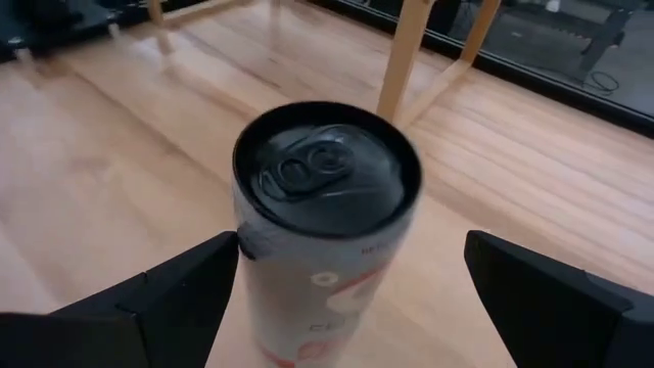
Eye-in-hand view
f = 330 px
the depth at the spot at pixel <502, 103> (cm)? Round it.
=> roughly 42 centimetres
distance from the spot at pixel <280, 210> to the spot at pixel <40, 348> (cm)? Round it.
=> roughly 5 centimetres
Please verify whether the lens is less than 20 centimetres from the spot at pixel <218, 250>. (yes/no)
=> yes
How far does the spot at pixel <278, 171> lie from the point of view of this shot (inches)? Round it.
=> roughly 4 inches
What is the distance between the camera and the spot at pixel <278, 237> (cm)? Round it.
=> roughly 8 centimetres
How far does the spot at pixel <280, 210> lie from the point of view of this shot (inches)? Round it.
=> roughly 3 inches
